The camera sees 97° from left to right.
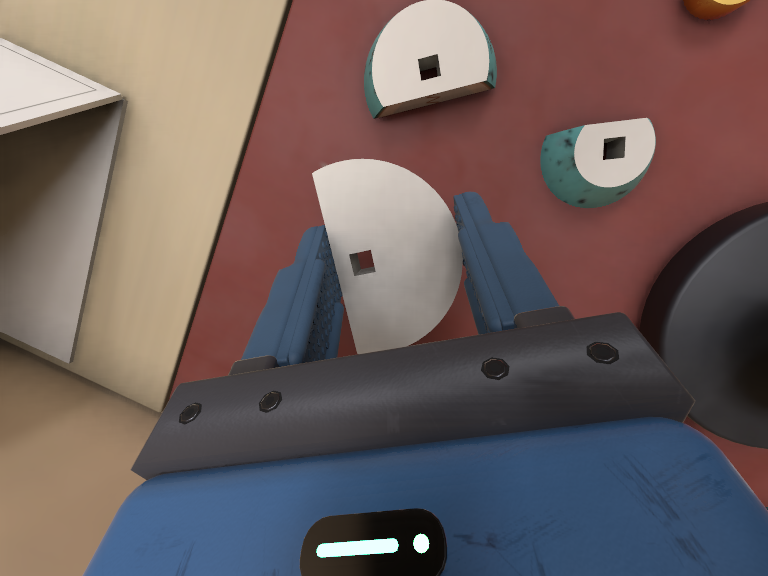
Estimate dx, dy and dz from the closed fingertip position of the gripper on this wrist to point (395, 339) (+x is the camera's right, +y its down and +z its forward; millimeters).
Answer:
(0, 46, 1)

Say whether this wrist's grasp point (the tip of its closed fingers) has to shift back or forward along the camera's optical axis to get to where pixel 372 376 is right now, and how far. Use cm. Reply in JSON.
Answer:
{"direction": "back", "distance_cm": 8.7}

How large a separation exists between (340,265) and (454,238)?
0.050m

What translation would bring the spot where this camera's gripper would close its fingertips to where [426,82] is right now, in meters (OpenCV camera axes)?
(0.016, -0.079, 0.016)

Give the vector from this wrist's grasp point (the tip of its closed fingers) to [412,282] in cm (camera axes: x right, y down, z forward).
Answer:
(0.8, 2.0, -0.6)

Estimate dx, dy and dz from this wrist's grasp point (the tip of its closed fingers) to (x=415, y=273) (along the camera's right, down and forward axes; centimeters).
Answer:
(0.9, 1.6, -0.7)

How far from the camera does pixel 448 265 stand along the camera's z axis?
0.468 ft

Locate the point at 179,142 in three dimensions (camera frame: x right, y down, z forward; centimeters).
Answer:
(-12.4, -8.8, 20.5)

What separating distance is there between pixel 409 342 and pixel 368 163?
7.8 cm

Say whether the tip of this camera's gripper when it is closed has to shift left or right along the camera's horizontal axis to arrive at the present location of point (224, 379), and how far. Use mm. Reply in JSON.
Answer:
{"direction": "left", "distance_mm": 40}

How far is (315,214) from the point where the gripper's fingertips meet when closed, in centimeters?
7.5

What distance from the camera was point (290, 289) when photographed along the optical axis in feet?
0.370

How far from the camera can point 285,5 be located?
18.2 cm

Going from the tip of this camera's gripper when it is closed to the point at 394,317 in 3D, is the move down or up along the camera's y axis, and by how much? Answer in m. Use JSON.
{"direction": "down", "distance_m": 0.036}

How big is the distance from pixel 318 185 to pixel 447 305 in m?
0.074

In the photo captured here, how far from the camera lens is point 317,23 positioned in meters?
0.182

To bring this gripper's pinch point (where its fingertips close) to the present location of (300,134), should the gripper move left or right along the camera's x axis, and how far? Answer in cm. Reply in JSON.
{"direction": "left", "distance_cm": 5.3}

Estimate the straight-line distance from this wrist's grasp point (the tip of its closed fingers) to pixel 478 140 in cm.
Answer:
8.3

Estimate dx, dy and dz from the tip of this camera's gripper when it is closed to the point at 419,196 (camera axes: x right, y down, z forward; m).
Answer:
(0.010, -0.015, -0.014)

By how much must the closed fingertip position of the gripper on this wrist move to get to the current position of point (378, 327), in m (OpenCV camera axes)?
(-0.007, 0.040, 0.001)
